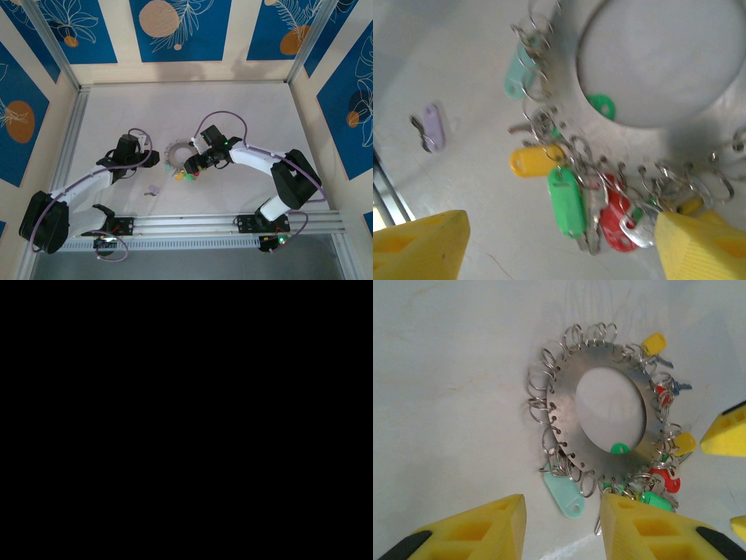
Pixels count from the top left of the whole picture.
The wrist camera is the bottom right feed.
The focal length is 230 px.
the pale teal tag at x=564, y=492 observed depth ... 185 millimeters
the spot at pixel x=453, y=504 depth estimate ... 148 millimeters
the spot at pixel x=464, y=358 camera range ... 168 millimeters
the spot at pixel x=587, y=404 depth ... 213 millimeters
